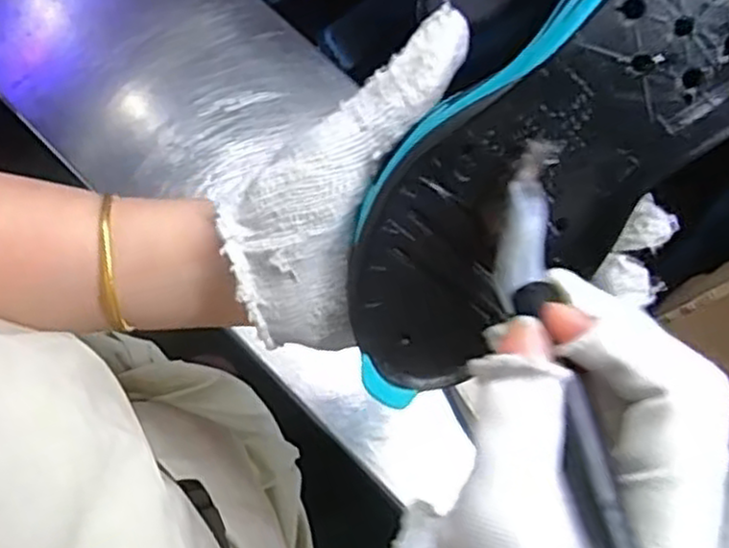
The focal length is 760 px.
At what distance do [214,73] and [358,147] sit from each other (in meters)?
0.458

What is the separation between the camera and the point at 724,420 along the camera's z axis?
249 mm

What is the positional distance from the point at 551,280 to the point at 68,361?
0.170 metres

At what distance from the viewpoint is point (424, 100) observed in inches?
10.87

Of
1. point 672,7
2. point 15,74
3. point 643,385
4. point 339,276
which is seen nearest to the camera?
point 643,385

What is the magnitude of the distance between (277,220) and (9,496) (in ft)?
0.453

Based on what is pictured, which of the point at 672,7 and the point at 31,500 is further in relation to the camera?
the point at 672,7

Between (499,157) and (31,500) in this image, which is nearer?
(31,500)

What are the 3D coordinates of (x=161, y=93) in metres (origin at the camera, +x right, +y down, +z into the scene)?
(-0.189, -0.167, 0.689)

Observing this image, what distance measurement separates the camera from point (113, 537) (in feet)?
0.741

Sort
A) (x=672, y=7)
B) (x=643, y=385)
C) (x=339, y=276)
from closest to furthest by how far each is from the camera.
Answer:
1. (x=643, y=385)
2. (x=672, y=7)
3. (x=339, y=276)

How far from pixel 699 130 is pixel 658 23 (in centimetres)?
3.8

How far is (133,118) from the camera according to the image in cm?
68.7

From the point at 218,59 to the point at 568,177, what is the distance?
1.610ft

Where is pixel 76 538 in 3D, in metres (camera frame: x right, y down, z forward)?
(-0.083, 0.076, 0.213)

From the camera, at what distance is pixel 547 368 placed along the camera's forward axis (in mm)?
228

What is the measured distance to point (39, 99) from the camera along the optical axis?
0.678 m

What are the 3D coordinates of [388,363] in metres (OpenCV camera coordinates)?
(0.009, 0.036, 0.306)

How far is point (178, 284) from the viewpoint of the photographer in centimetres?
31.5

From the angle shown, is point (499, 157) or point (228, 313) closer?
point (499, 157)

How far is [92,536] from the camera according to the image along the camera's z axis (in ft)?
0.717

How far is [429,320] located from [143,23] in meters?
0.523

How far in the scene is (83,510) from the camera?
221 millimetres
